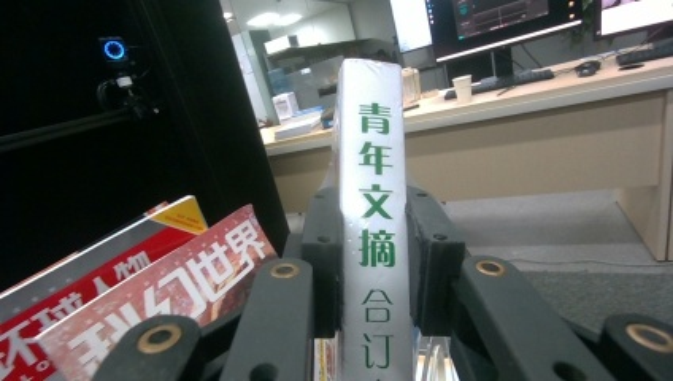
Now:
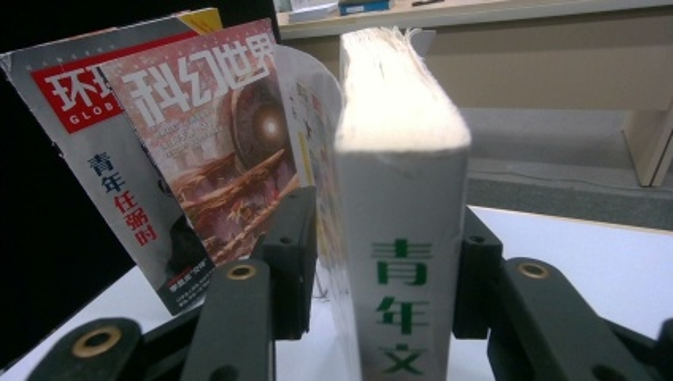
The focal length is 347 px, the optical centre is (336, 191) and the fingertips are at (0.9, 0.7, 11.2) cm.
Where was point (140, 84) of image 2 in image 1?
[93, 343]
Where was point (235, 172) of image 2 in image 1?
out of view
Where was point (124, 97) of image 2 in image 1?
[70, 368]
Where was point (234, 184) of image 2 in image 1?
out of view
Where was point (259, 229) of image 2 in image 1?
out of view
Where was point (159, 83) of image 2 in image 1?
[119, 331]
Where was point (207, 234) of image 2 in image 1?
out of view
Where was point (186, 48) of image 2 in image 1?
[154, 274]
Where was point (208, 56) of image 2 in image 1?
[181, 273]
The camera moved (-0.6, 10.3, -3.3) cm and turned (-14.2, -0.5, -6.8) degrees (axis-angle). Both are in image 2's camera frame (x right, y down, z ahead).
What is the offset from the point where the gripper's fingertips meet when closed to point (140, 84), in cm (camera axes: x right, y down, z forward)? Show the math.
Same point in image 1: (93, 343)
Lens distortion: small
Corrected for the turn = (93, 343) rotated by (14.2, 0.5, 6.8) degrees = (102, 222)
Disparity in y = 222 − 84 = 138 px
Pixels from centre = 222 − 191 = 31 px
Depth = (focal length × move down − pixels from centre × move ahead) ÷ disparity = (347 × 10.3 − 31 × (-3.3)) ÷ 138 = (3574.1 − (-102.3)) ÷ 138 = 3676.4 ÷ 138 = 26.6 cm
Right of the camera ≈ -15.2 cm
Down from the camera ≈ -8.2 cm
Offset = (right, down, depth) − fingertips = (-15.2, -8.2, 26.6) − (0.9, 0.7, 11.2) = (-16.1, -8.9, 15.4) cm
Is that point where the fingertips would close? no
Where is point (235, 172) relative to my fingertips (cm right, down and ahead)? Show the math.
Same point in image 1: out of view, so can't triangulate
Depth ≈ 33.0 cm
Right of the camera = (x − centre x) × depth ÷ focal length = (235 − 336) × 33.0 ÷ 347 = -9.6 cm
Down from the camera = (y − centre y) × depth ÷ focal length = (172 − 191) × 33.0 ÷ 347 = -1.8 cm
Offset = (right, down, depth) − fingertips = (-9.6, -1.8, 33.0) − (0.9, 0.7, 11.2) = (-10.5, -2.5, 21.8) cm
Is that point where the fingertips would close? no
